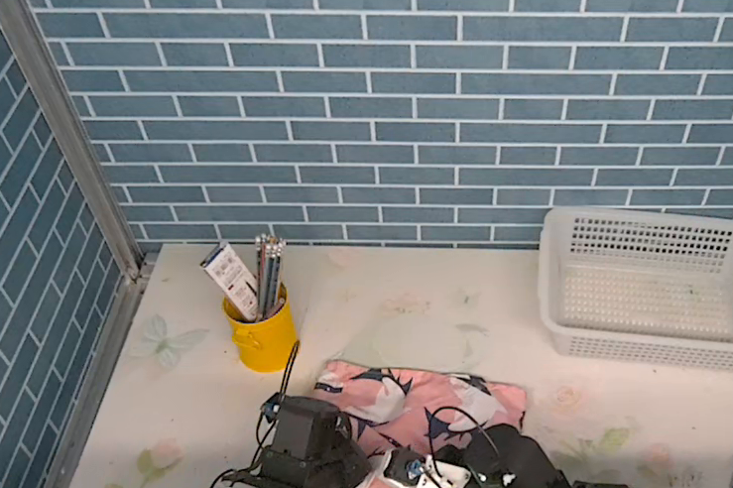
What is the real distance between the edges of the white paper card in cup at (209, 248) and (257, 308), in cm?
10.8
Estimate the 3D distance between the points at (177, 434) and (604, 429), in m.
0.59
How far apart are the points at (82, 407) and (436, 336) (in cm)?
54.5
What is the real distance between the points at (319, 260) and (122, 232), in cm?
32.3
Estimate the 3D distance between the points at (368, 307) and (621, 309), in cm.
40.3
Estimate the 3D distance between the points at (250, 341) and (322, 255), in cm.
27.1
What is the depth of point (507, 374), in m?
1.06
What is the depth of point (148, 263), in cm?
124.4
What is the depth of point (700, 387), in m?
1.07
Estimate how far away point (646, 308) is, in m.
1.16
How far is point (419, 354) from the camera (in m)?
1.10
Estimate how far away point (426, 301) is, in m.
1.18
